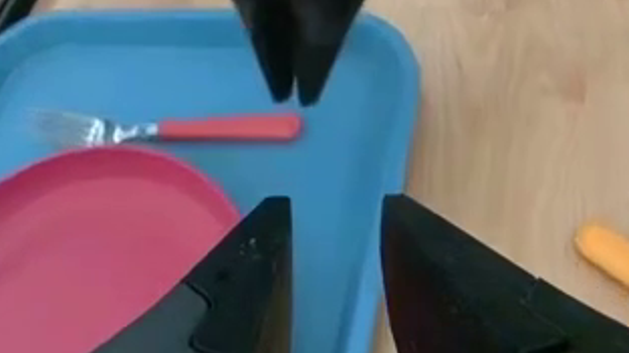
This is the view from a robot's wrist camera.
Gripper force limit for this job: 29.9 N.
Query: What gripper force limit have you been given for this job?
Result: 29.9 N
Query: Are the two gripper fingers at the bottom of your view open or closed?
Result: Open, with a gap between them
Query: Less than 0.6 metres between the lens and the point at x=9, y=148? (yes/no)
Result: Yes.
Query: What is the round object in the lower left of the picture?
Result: It is a pink plate.
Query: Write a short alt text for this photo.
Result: A robot gripper hovers over a blue tray holding a pink plate and a red-handled fork on a wooden table.
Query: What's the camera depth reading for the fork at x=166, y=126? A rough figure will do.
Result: 0.43 metres.
